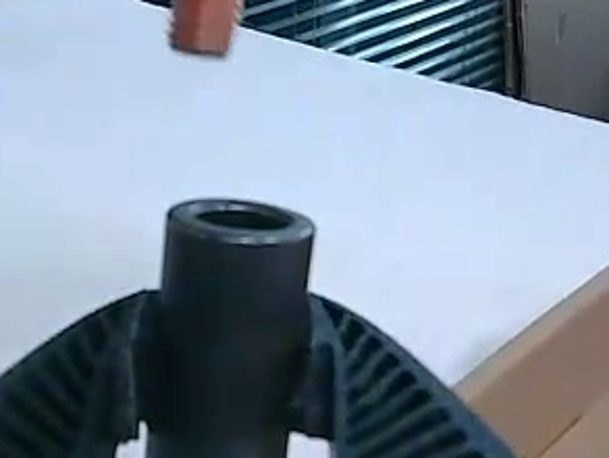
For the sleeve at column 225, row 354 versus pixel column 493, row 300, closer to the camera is the sleeve at column 225, row 354.
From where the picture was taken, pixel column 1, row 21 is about 595 mm away.
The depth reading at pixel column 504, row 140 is 451 mm.
